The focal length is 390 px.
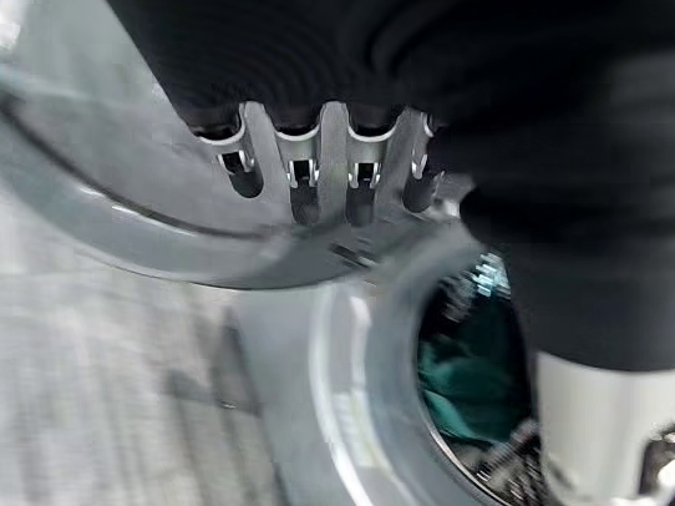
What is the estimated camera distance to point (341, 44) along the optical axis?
0.066 meters

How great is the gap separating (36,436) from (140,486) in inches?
5.57

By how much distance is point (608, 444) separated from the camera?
0.068 meters

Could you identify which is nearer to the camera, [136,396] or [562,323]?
[562,323]

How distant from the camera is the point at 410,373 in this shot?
0.450m

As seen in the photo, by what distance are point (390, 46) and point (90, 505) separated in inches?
24.27

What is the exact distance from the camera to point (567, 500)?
0.076 meters

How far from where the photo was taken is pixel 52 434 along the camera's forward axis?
1.558 feet

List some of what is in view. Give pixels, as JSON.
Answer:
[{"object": "teal-green cloth", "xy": [472, 381]}]

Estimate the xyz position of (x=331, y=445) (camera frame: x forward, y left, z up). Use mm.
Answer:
(484, 7, -249)

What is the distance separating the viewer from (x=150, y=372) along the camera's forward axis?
1.892 feet

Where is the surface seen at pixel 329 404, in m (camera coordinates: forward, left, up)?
(0.484, 0.010, -0.195)

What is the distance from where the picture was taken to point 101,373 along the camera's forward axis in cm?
54.1

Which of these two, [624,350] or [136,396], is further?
[136,396]

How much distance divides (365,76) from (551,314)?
0.054 meters

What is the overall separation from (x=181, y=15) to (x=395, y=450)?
46.9 cm

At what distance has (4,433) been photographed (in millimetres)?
448

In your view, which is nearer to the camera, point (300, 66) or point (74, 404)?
point (300, 66)
